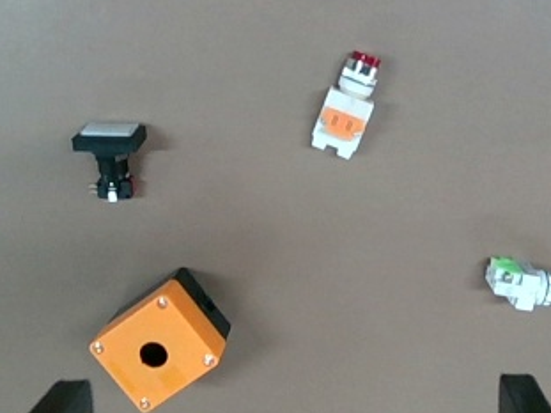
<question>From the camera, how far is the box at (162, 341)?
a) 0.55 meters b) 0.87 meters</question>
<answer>a</answer>
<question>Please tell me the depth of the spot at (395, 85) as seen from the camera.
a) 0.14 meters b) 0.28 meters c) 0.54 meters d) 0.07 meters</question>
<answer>c</answer>
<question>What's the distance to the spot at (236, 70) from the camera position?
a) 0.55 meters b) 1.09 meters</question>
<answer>a</answer>
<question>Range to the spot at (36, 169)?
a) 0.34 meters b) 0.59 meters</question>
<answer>b</answer>
